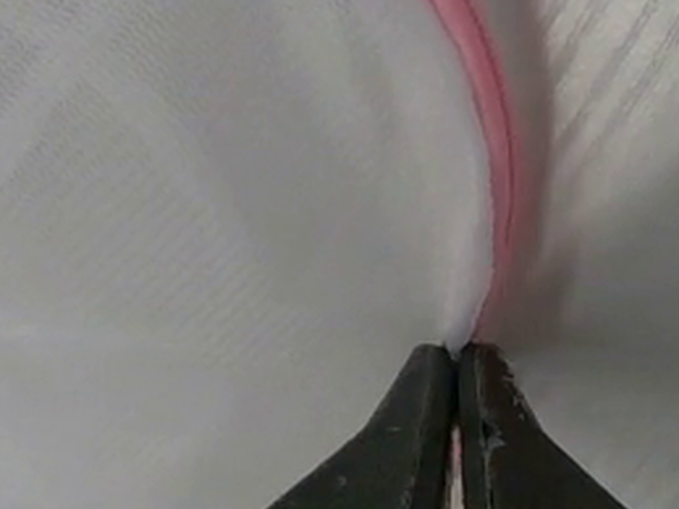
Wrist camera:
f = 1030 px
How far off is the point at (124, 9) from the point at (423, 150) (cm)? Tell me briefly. The distance separating the point at (423, 150) and the point at (124, 9) is roughly 4.5 centimeters.
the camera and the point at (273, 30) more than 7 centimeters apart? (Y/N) Y
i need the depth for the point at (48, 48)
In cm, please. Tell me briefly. The point at (48, 48) is at a depth of 15.1 centimeters.
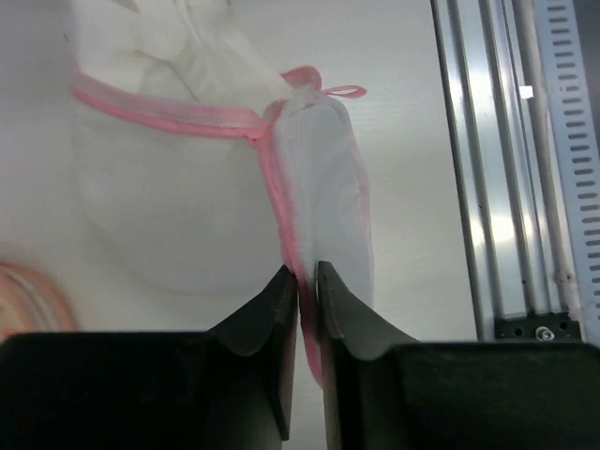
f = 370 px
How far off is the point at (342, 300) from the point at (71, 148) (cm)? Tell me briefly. The distance separating the point at (71, 148) and the point at (342, 300) is roughly 30.7 centimeters.
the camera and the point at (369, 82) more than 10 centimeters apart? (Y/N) Y
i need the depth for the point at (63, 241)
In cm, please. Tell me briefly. The point at (63, 241) is at a depth of 30.4 centimeters.
